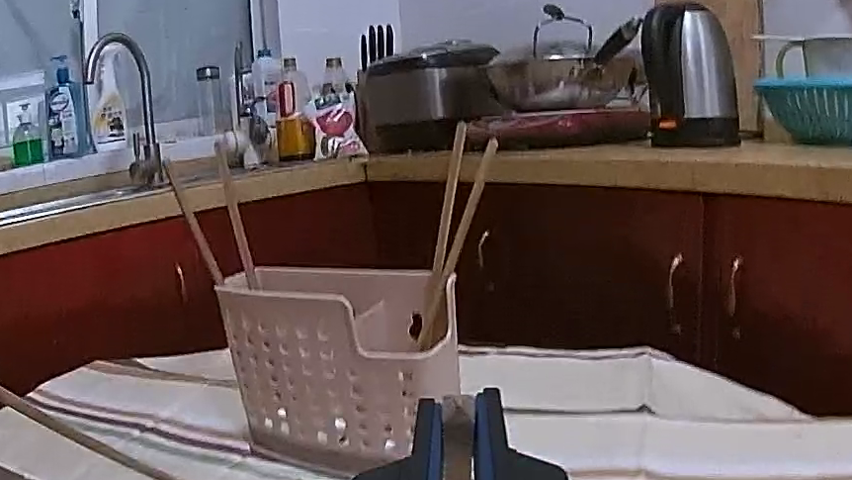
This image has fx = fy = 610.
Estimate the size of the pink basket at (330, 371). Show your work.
Real size ≈ 15.1 cm
Edge pixels: (338, 269), (338, 465)
Size in pixels = 465 - 269 = 196 px
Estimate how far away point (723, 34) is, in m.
0.836
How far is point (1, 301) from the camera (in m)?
0.753
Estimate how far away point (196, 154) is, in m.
1.503
